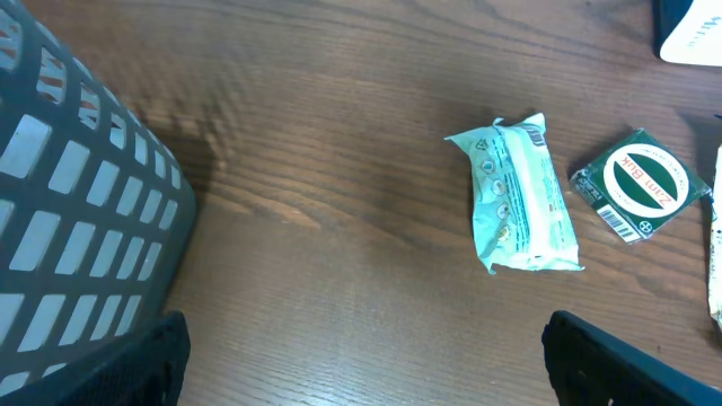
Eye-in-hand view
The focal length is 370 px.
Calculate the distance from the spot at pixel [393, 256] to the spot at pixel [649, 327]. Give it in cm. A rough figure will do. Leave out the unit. 19
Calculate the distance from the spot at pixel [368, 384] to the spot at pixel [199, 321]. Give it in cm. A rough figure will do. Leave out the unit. 14
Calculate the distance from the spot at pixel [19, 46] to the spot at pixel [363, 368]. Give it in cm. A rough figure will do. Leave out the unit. 26
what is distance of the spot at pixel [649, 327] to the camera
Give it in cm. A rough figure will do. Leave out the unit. 26
